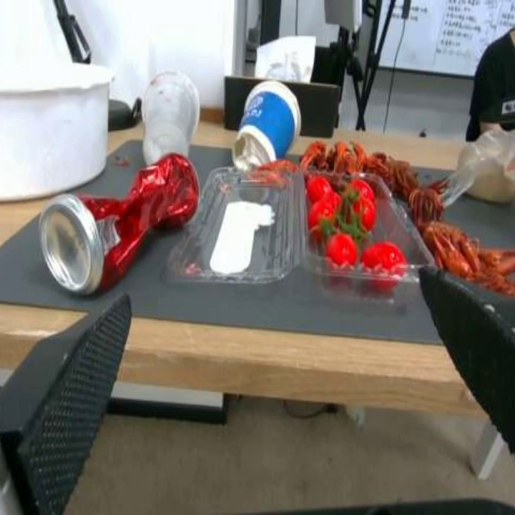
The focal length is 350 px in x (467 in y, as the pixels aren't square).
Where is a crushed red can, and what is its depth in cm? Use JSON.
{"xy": [90, 234], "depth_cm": 23.7}
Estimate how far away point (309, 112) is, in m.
0.694
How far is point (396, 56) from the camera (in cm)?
236.0
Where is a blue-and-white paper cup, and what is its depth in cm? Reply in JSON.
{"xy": [271, 120], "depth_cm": 48.0}
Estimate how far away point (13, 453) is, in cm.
6.7
